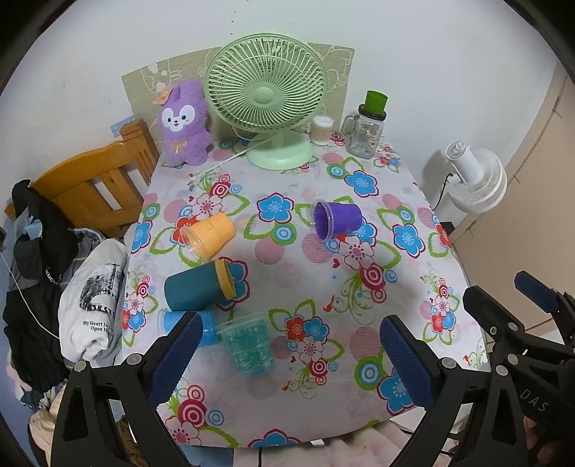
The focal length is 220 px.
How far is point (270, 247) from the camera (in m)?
0.402
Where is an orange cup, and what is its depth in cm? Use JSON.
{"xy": [208, 235], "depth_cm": 34.3}
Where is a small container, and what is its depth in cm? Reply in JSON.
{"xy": [321, 130], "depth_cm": 52.4}
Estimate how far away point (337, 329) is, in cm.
33.4
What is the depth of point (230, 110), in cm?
33.5
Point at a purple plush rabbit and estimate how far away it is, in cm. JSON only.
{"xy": [183, 126], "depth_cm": 42.2}
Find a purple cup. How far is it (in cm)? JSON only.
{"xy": [336, 220], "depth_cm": 36.0}
